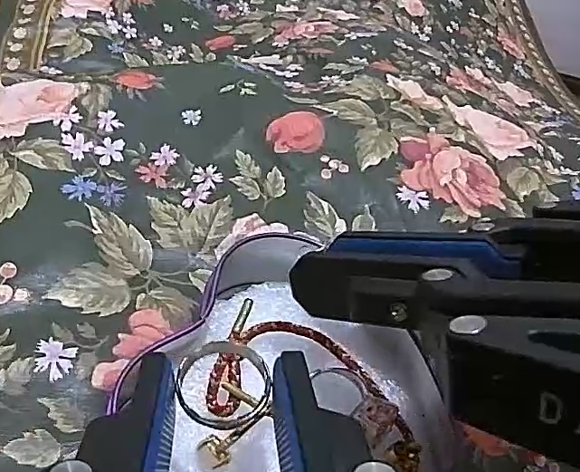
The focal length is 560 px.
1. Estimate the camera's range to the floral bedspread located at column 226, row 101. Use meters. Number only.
0.266
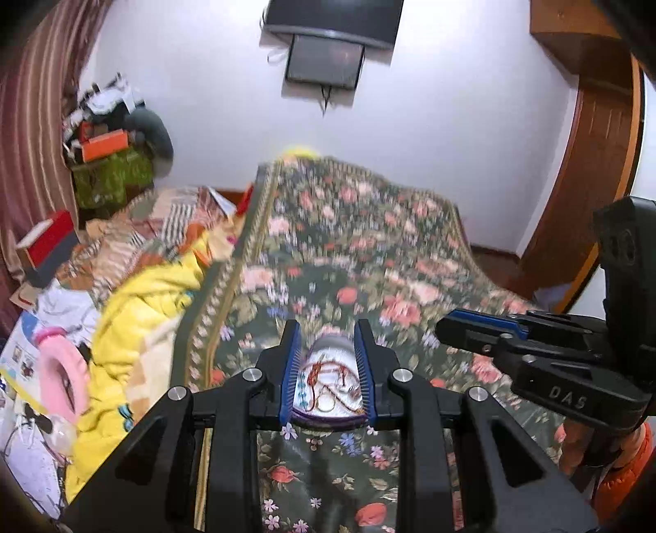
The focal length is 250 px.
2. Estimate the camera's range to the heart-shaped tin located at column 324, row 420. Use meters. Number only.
0.193
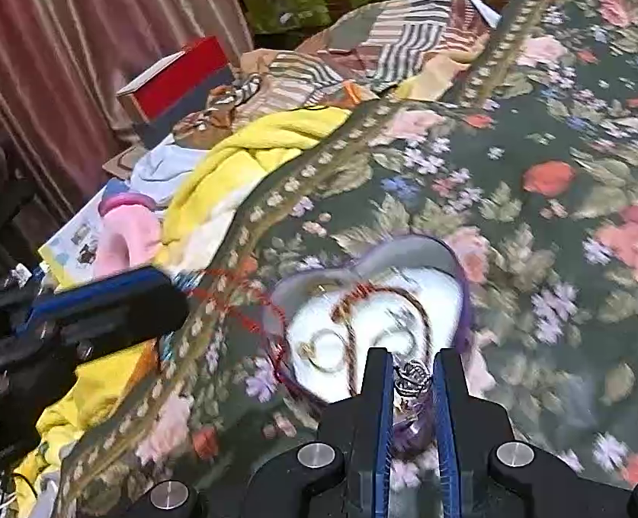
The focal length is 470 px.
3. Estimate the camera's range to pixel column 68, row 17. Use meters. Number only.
1.335
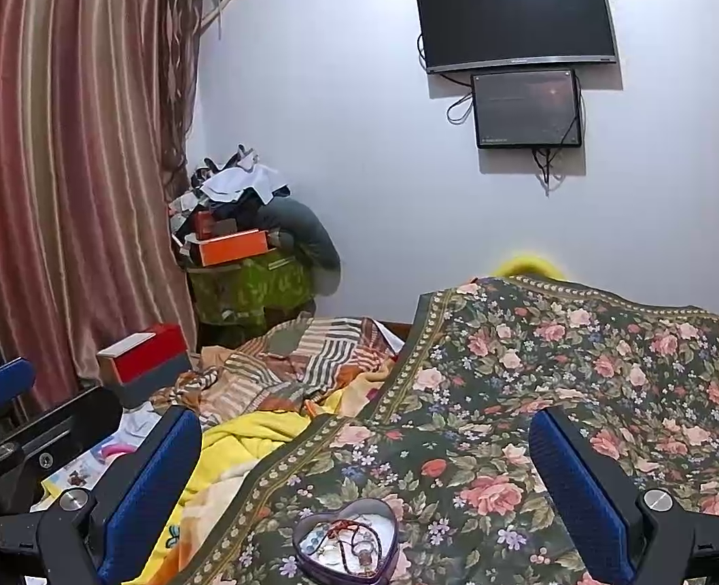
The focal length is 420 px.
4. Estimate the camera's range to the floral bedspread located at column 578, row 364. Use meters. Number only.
0.692
